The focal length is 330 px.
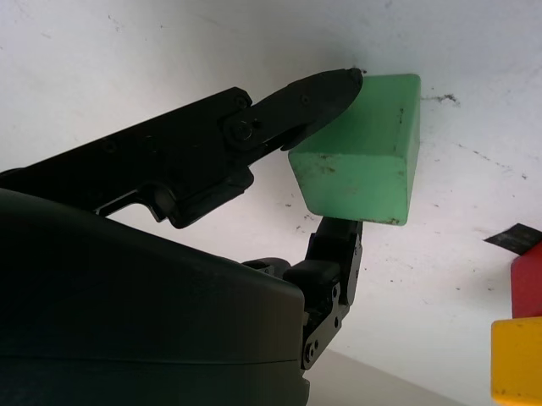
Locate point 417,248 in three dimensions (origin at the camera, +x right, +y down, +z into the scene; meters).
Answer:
(0.106, 0.034, 0.251)

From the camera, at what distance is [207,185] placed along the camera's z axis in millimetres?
85

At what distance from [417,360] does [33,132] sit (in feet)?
1.926

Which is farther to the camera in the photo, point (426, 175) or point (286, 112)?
point (426, 175)

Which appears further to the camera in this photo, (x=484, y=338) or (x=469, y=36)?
(x=484, y=338)

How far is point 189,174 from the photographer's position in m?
0.082

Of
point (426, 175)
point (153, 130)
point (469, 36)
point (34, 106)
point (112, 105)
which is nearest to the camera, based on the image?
point (153, 130)

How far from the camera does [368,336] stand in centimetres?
50.0

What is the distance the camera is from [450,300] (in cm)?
30.4

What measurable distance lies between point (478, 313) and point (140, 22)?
348mm

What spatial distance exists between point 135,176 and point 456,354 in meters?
0.481

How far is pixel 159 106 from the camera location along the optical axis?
0.718ft

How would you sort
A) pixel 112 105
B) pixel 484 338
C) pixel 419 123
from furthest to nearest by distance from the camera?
pixel 484 338 → pixel 112 105 → pixel 419 123

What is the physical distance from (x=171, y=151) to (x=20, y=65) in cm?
23.9

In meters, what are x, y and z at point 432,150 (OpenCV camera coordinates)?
(0.079, -0.028, 0.169)

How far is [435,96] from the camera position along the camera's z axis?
0.145 m

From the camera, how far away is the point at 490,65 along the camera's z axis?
12.6 centimetres

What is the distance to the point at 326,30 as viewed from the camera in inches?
5.45

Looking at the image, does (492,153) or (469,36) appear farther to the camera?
(492,153)

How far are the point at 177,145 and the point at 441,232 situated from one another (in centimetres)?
19.9

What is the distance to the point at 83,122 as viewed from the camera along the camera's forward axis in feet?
0.889

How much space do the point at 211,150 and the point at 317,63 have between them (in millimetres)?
90

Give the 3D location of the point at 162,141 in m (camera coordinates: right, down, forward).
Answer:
(-0.028, -0.015, 0.080)
